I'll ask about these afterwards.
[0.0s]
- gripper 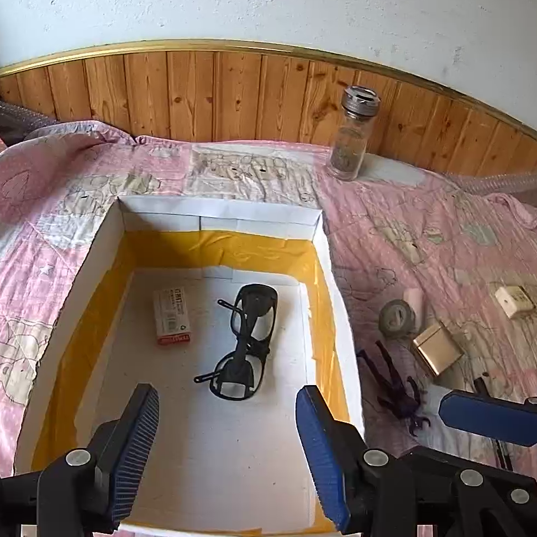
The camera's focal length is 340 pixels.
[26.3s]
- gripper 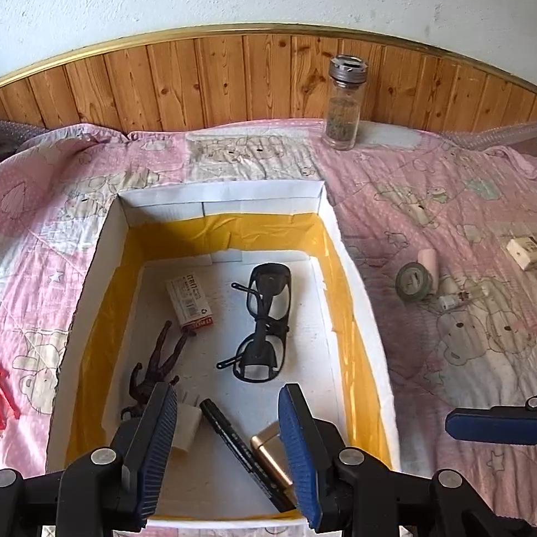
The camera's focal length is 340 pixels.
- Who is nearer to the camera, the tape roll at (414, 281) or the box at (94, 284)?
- the box
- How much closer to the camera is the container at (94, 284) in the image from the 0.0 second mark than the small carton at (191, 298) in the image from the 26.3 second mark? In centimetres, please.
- 7.2 centimetres
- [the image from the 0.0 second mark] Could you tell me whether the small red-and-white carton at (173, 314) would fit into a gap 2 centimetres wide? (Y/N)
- N
